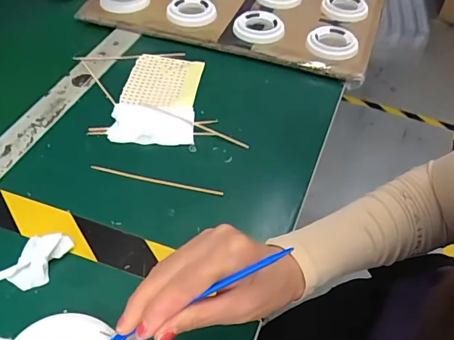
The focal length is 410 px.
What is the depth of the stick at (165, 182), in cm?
42.9
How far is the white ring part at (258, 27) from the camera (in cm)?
59.4
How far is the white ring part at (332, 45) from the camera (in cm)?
57.7
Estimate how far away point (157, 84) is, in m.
0.526
